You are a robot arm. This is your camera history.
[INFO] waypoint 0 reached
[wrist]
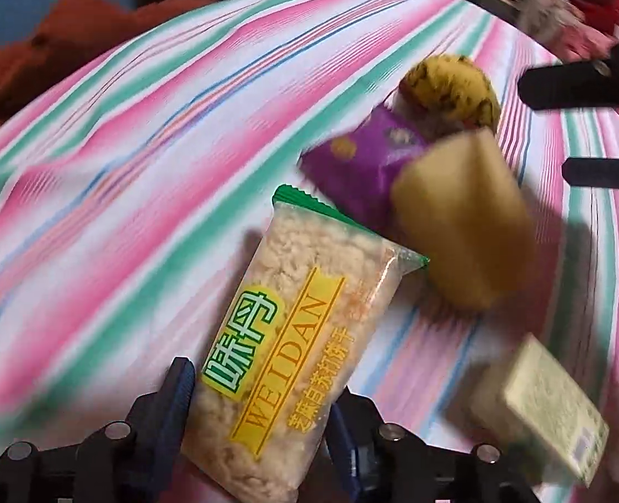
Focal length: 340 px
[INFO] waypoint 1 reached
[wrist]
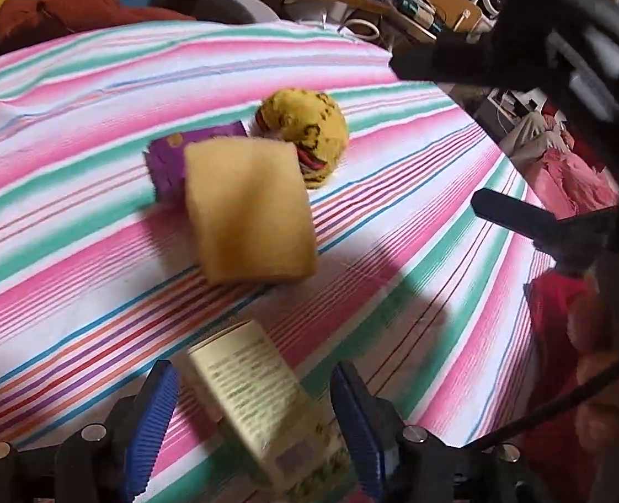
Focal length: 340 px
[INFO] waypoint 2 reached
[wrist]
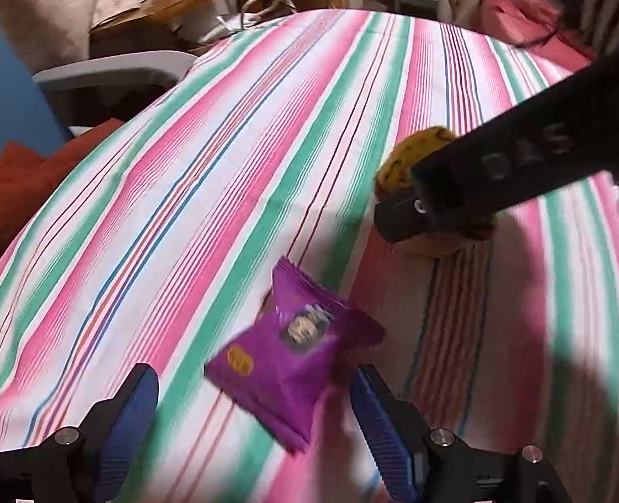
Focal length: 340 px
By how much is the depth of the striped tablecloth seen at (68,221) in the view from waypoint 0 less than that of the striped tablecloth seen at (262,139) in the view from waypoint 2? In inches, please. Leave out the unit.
3.9

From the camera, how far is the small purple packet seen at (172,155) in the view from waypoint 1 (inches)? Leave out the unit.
6.9

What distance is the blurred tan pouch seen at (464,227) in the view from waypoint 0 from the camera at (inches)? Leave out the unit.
4.8

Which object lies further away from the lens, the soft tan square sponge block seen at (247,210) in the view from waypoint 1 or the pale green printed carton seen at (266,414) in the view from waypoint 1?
soft tan square sponge block

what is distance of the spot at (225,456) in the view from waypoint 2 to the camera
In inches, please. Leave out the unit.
4.8

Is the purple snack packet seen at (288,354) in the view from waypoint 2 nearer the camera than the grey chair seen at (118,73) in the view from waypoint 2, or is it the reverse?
purple snack packet

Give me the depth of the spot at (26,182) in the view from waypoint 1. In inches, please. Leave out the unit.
5.6

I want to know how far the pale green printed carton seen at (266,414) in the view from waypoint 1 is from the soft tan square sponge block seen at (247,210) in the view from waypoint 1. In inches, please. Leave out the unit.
3.3

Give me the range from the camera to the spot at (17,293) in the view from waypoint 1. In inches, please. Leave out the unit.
4.5

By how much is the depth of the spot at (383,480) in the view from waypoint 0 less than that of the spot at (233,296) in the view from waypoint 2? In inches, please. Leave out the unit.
4.1

